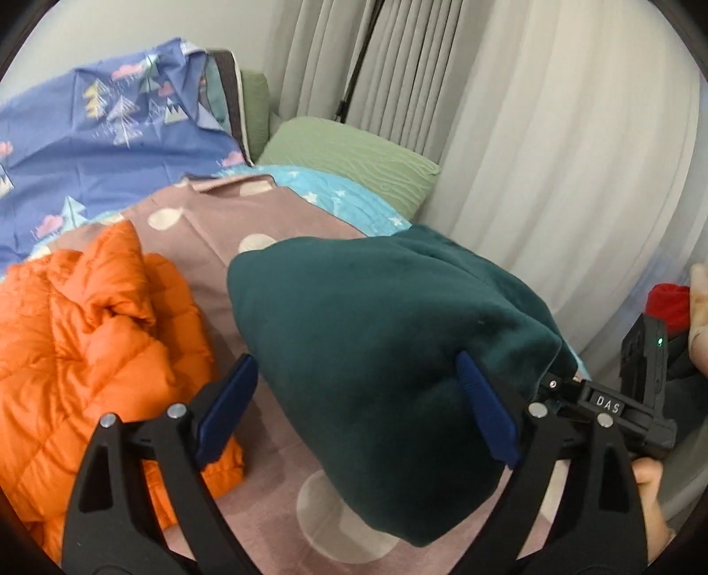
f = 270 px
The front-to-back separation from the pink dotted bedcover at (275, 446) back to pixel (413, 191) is 42.6 centimeters.
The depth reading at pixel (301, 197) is 47.9 centimeters.
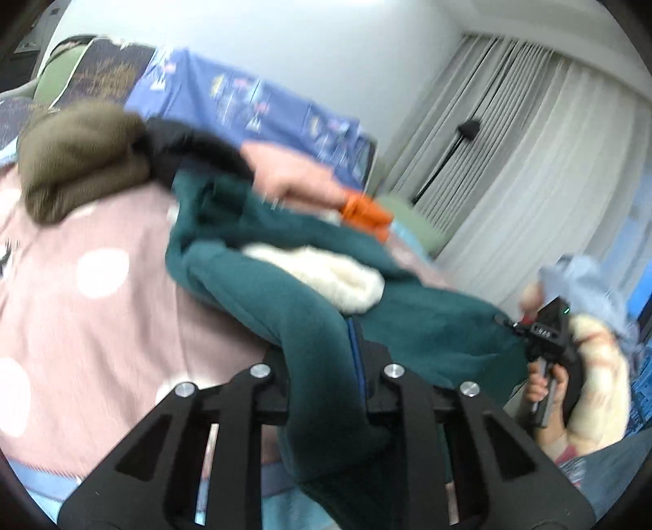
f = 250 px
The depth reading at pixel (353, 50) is 117.4 centimeters.
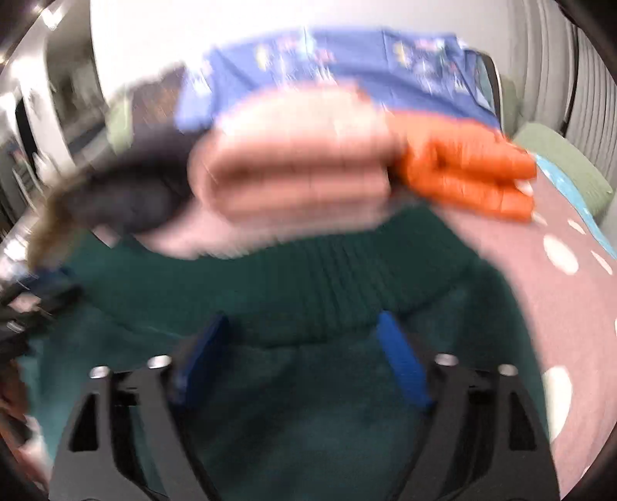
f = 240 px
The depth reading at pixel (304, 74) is 75.9 centimeters.
